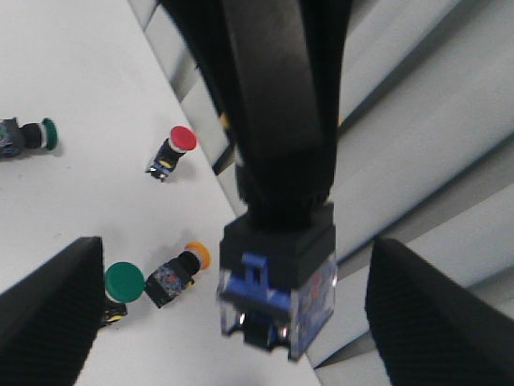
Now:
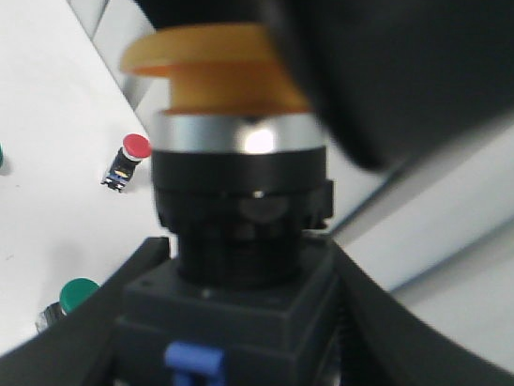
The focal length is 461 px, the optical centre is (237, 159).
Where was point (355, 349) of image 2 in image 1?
on the gripper
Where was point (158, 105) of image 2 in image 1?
[203, 99]
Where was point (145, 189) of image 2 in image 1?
[186, 181]
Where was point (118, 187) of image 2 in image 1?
[161, 177]
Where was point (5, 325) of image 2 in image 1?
hidden
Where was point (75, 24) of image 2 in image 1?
[129, 15]
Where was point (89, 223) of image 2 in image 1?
[132, 209]
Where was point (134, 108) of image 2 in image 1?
[180, 101]
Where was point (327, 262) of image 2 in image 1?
on the gripper
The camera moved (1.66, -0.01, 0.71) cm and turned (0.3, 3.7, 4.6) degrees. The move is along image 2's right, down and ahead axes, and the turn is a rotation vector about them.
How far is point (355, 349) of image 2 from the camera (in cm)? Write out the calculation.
Same point in image 1: it moves with the camera, so can't triangulate
Depth by eye ~ 7.7 cm
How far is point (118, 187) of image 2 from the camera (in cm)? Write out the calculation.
Same point in image 1: (161, 177)
Lens distortion: small
Without the rotation = (161, 177) rotated by (-0.3, -3.7, -4.6) degrees = (132, 187)
Disparity in x = 132 - 118 = 14 px
Pixels from centre = 132 - 237 = -105 px
Depth = (focal length * move right - pixels from centre * move ahead) / disparity = (461 * 1.66 - (-105) * 0.71) / 14 = (765.26 - (-74.55)) / 14 = 839.81 / 14 = 60.0 cm
